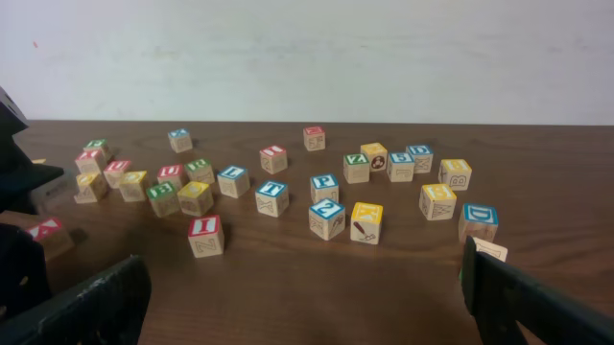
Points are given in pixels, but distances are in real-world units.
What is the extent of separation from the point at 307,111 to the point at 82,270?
0.441m

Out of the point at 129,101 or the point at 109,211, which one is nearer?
the point at 109,211

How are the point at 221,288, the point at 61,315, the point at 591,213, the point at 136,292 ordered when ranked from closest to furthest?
the point at 61,315, the point at 136,292, the point at 221,288, the point at 591,213

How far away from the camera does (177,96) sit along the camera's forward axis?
64.8 cm

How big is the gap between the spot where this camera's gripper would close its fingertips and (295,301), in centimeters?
20.2

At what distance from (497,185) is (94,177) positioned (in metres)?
0.550

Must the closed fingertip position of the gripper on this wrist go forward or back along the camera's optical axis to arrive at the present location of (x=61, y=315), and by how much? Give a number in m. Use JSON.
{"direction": "back", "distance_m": 0.032}

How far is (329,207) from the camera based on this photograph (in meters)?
0.341

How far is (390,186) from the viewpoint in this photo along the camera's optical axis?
42.4cm

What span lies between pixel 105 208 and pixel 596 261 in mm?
568

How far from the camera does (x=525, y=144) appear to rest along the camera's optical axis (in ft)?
1.669

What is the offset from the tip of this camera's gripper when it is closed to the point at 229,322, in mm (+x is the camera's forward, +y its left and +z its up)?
(171, 64, -95)

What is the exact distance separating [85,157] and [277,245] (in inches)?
14.01

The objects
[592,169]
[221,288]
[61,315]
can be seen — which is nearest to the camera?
[61,315]

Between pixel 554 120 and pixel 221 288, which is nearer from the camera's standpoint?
pixel 221 288

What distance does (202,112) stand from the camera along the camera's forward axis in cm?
65.8

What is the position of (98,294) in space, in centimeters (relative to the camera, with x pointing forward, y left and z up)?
(7.2, 4.8, -2.9)

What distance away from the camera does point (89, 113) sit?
705 millimetres

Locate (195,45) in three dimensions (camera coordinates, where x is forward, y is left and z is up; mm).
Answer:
(589, 207, 239)

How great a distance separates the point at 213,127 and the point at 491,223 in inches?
20.02

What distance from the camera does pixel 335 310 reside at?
0.270 metres

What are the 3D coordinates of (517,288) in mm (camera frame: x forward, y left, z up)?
(73, -51, -28)

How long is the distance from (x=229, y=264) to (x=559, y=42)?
601 mm

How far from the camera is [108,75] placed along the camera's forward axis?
0.648 metres

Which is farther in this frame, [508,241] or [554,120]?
[554,120]

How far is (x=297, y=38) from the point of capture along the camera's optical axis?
0.553m

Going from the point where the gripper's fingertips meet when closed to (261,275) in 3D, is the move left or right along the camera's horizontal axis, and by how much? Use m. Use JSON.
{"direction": "left", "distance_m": 0.042}
